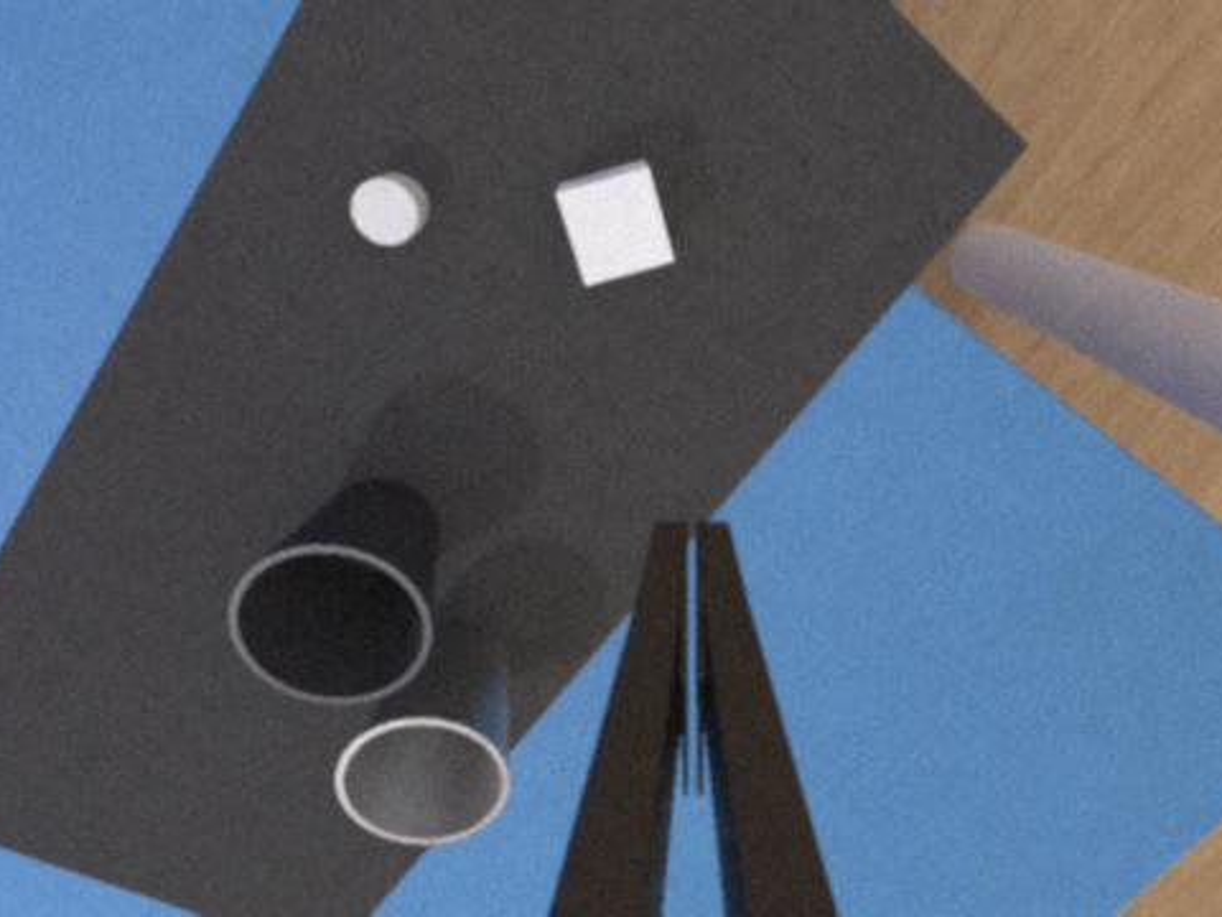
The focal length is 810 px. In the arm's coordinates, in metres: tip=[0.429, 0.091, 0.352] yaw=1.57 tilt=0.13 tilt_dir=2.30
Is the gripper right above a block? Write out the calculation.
Block: at (614, 222)
Going straight down, the gripper lands at: (637, 271)
Offset right in the picture ≈ -0.010 m
Offset up in the picture ≈ 0.028 m
Picture right, in the arm's axes = (cos(yaw), sin(yaw)) = (cos(1.57), sin(1.57)) = (0.001, 1.000)
Picture up, in the arm's axes = (-sin(yaw), cos(yaw)) = (-1.000, 0.001)
Move = offset right × picture right + offset up × picture up = -0.010 × (0.001, 1.000) + 0.028 × (-1.000, 0.001) = (-0.028, -0.010) m
Goal = tip + move = (0.429, 0.091) + (-0.028, -0.010) = (0.401, 0.081) m
Distance to move = √((-0.028)² + (-0.010)²) = 0.030 m
Lined up (within 0.02 m)? 0.030 ≥ 0.02, so no
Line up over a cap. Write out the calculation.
Cap: at (390, 207)
Going straight down, the gripper lands at: (637, 271)
Offset right in the picture ≈ -0.104 m
Offset up in the picture ≈ 0.033 m
Picture right, in the arm's axes = (cos(yaw), sin(yaw)) = (cos(1.57), sin(1.57)) = (0.001, 1.000)
Picture up, in the arm's axes = (-sin(yaw), cos(yaw)) = (-1.000, 0.001)
Move = offset right × picture right + offset up × picture up = -0.104 × (0.001, 1.000) + 0.033 × (-1.000, 0.001) = (-0.033, -0.104) m
Goal = tip + move = (0.429, 0.091) + (-0.033, -0.104) = (0.396, -0.013) m
Distance to move = √((-0.033)² + (-0.104)²) = 0.109 m
Lined up to begin with (within 0.02 m)? 0.109 ≥ 0.02, so no
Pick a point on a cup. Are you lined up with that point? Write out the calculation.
Cup: at (344, 602)
Going straight down, the gripper lands at: (637, 271)
Offset right in the picture ≈ -0.153 m
Offset up in the picture ≈ -0.157 m
Picture right, in the arm's axes = (cos(yaw), sin(yaw)) = (cos(1.57), sin(1.57)) = (0.001, 1.000)
Picture up, in the arm's axes = (-sin(yaw), cos(yaw)) = (-1.000, 0.001)
Move = offset right × picture right + offset up × picture up = -0.153 × (0.001, 1.000) + (-0.157) × (-1.000, 0.001) = (0.157, -0.153) m
Goal = tip + move = (0.429, 0.091) + (0.157, -0.153) = (0.586, -0.062) m
Distance to move = √(0.157² + (-0.153)²) = 0.219 m
Lined up (within 0.02 m)? 0.219 ≥ 0.02, so no
